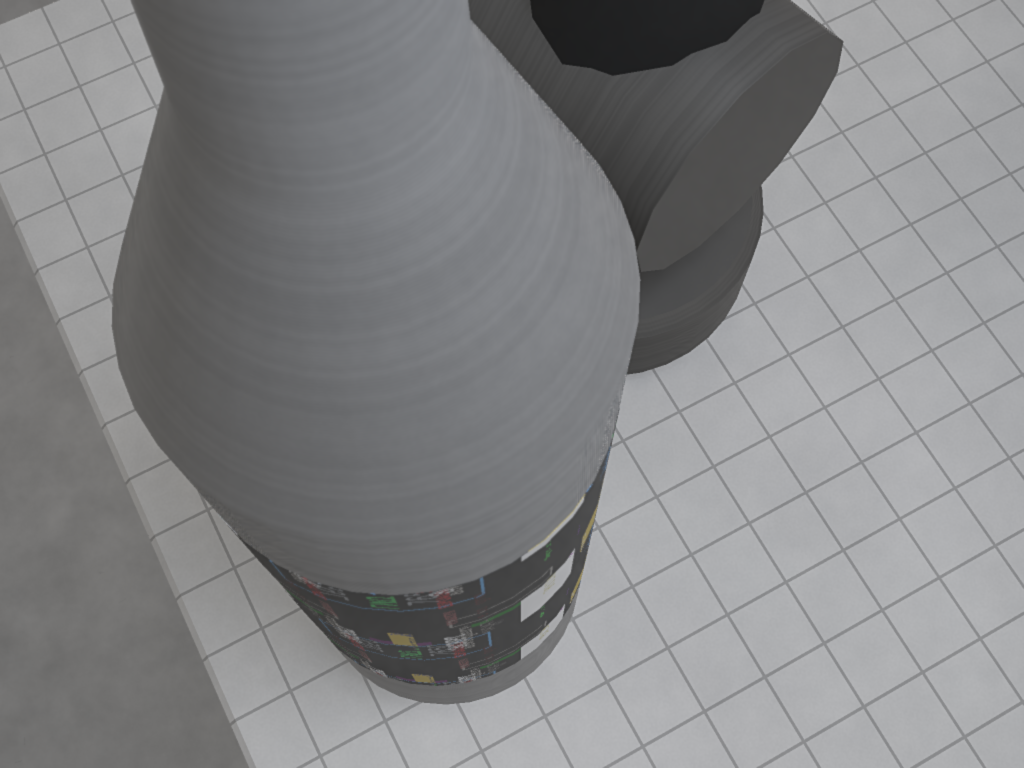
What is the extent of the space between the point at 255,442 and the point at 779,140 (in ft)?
0.627

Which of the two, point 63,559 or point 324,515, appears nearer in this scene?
point 324,515

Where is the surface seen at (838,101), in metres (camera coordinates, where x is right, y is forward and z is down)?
(0.109, 0.404, -0.095)

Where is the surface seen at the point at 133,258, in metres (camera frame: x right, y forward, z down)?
(-0.048, 0.152, -0.016)

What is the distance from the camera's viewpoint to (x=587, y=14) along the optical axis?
25.0cm

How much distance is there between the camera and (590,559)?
34.8cm

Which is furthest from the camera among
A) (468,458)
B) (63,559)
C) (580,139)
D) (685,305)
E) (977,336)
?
(63,559)

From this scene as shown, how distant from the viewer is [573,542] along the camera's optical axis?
0.740 ft

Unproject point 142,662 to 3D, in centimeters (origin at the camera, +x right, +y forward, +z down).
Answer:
(-37.9, 123.7, 28.5)

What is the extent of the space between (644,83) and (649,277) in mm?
91

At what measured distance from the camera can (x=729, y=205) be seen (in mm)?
309

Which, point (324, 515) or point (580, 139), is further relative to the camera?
point (580, 139)

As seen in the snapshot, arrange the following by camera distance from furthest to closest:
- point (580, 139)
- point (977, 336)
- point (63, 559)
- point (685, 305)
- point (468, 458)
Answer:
point (63, 559), point (977, 336), point (685, 305), point (580, 139), point (468, 458)

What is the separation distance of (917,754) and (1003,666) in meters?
0.036

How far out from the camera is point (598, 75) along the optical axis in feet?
0.859

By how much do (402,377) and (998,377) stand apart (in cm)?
27.9

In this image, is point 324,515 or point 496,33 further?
point 496,33

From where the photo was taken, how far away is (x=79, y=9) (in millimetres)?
420

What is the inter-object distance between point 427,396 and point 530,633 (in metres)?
0.141

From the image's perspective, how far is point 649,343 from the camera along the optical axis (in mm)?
344

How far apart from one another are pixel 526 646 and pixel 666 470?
0.299 ft

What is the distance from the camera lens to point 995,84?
0.406m

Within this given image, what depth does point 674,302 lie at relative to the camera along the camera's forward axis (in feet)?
1.112
